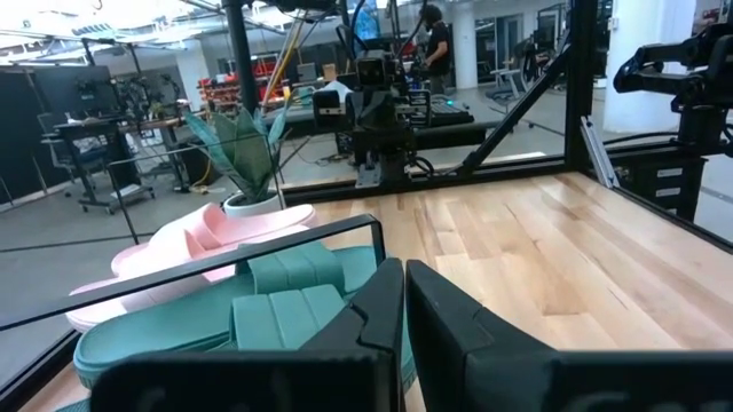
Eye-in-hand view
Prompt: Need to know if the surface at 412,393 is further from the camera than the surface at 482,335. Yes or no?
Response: yes

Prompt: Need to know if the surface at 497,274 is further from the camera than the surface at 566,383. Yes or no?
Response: yes

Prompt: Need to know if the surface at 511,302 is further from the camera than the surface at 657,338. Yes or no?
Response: yes

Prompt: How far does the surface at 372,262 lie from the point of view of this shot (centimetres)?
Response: 29.3

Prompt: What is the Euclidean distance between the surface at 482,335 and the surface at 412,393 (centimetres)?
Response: 22.0

